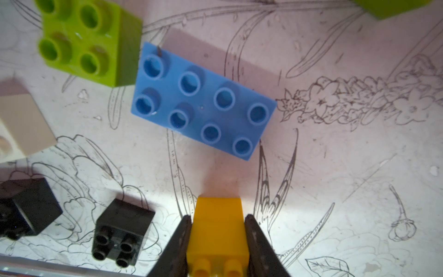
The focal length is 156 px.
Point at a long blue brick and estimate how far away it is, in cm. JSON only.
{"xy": [204, 103], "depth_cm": 7.2}
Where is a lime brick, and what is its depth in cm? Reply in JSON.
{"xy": [89, 41], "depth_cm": 6.5}
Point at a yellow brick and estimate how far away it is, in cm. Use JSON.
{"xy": [217, 230], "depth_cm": 8.6}
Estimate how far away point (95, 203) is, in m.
0.121
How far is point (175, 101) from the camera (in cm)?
7.3
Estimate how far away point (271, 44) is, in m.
0.081
